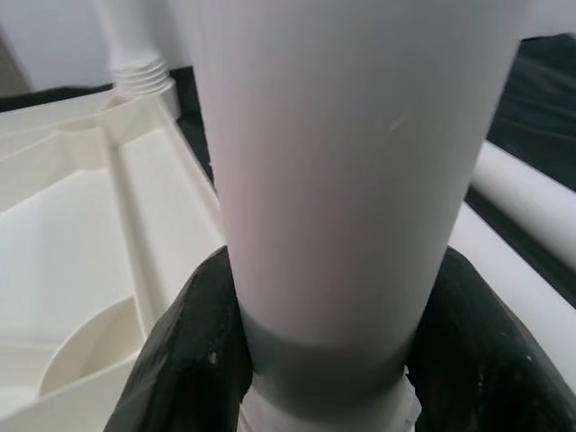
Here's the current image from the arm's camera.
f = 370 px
camera depth of the spot at (247, 375) (cm):
6.9
the spot at (346, 409) depth from viewpoint (cm):
6.9
lens-to-spot at (256, 377) distance (cm):
7.2
the spot at (232, 400) camera depth (cm):
6.2
range to the spot at (445, 283) (cm):
6.5
closer to viewer the spot at (404, 369) vs the spot at (122, 17):
spot at (404, 369)
